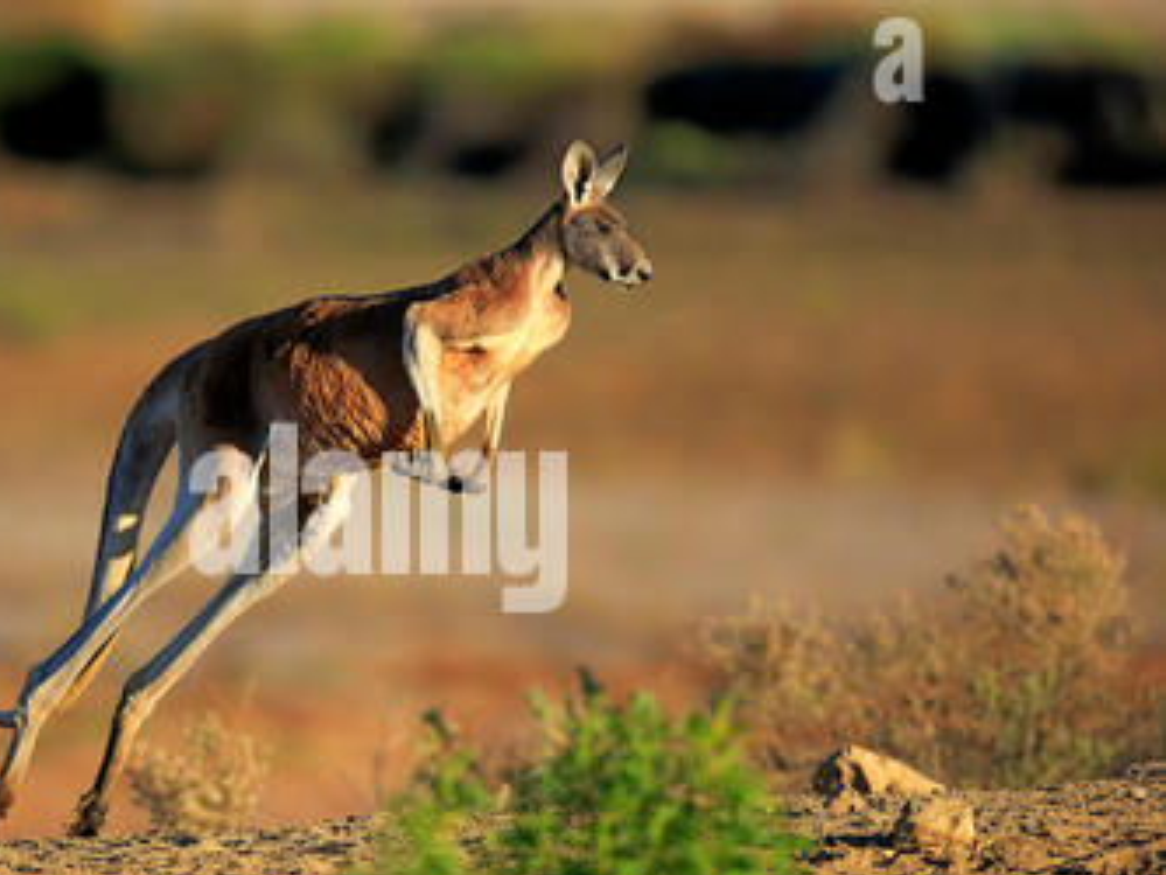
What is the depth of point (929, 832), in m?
15.41
